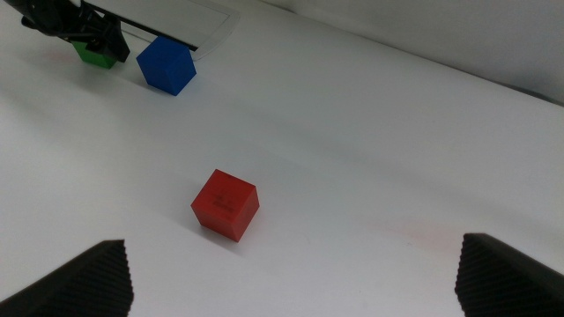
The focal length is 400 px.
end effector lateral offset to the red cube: Left by 6.6 cm
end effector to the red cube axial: 25.8 cm
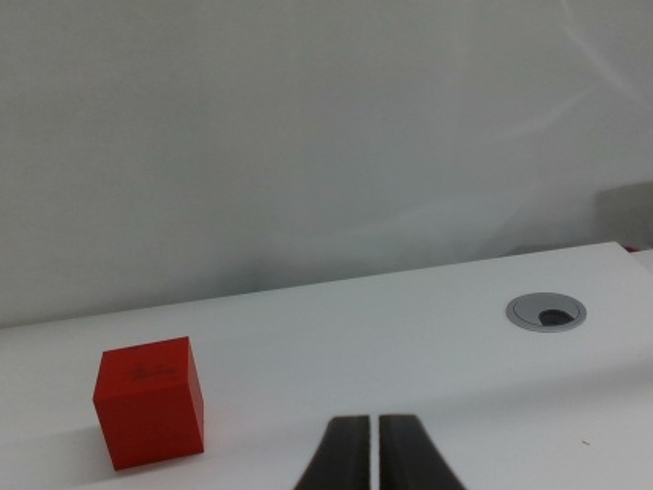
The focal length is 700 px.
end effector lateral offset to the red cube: Left by 11.9 cm
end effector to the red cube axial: 23.3 cm
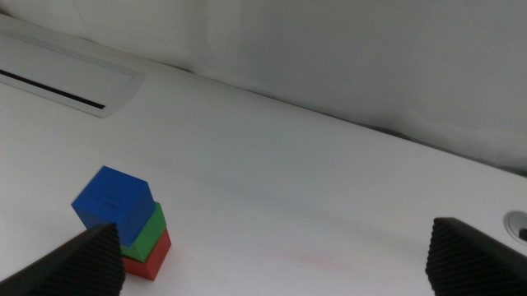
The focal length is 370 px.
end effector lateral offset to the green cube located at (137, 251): Left by 13.7 cm
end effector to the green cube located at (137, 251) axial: 22.3 cm
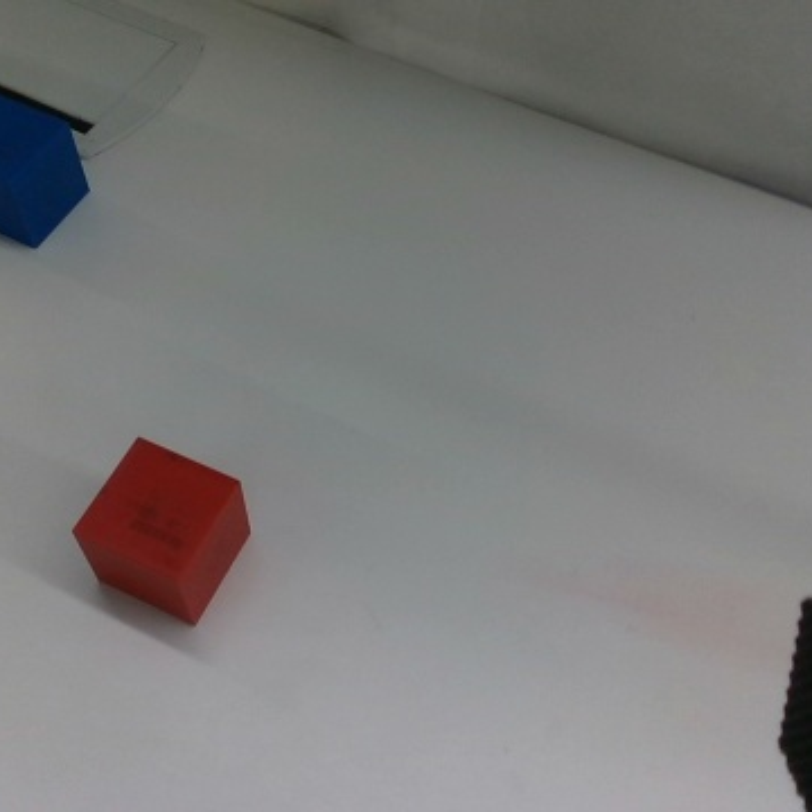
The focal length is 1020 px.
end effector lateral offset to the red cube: Left by 7.6 cm
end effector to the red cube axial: 25.6 cm
